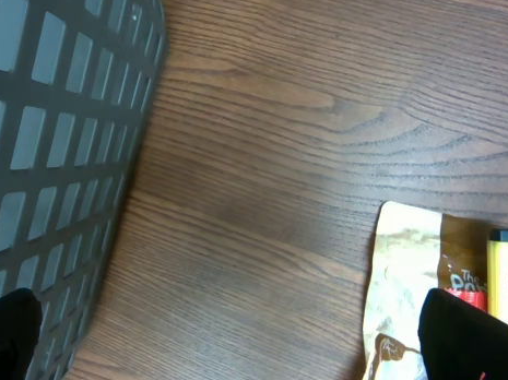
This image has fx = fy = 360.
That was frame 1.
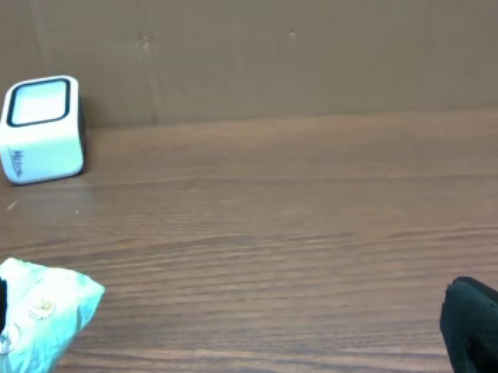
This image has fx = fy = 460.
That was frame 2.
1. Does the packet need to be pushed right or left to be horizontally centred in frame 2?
right
